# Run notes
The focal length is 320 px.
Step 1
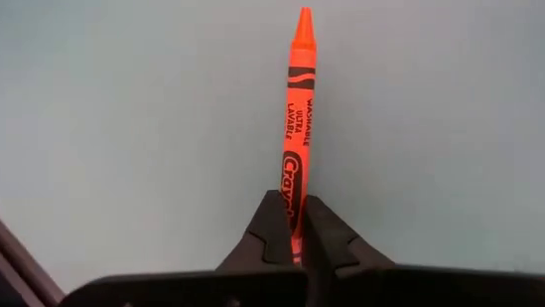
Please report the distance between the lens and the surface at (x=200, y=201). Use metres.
about 0.122 m

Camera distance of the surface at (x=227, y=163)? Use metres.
about 0.119 m

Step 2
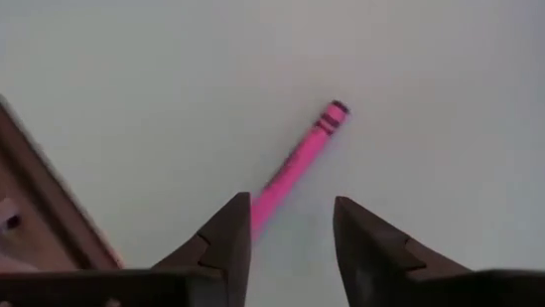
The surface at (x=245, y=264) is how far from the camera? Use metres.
about 0.088 m

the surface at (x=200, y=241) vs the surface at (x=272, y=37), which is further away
the surface at (x=272, y=37)

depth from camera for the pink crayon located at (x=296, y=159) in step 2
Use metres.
about 0.131 m

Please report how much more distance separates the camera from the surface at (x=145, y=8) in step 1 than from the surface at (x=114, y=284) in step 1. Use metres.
about 0.088 m

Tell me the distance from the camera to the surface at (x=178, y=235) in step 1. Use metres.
about 0.125 m

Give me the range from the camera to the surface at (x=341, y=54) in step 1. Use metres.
about 0.108 m

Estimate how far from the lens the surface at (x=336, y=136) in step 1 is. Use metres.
about 0.110 m

